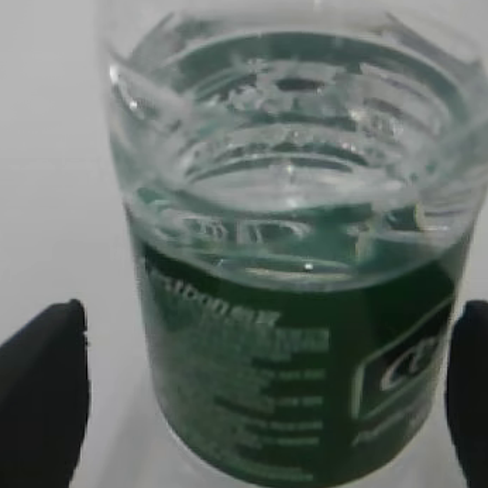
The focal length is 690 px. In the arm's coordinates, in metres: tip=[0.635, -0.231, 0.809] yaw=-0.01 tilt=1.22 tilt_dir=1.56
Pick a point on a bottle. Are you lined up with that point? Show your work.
Bottle: pixel (306, 27)
Spot straight below the gripper: (259, 462)
Error right in the image ≈ 0.024 m
Error up in the image ≈ 0.201 m
Image right, in the arm's axes = (cos(yaw), sin(yaw)) = (cos(-0.01), sin(-0.01)) = (1.000, -0.010)
Image up, in the arm's axes = (-sin(yaw), cos(yaw)) = (0.010, 1.000)
Move = error right * image right + error up * image up = 0.024 * (1.000, -0.010) + 0.201 * (0.010, 1.000) = (0.026, 0.201) m
Goal = tip + move = (0.635, -0.231) + (0.026, 0.201) = (0.661, -0.030) m
Length of the move = sqrt(0.026^2 + 0.201^2) = 0.203 m
Lined up (within 0.02 m)? 0.203 >= 0.02, so no
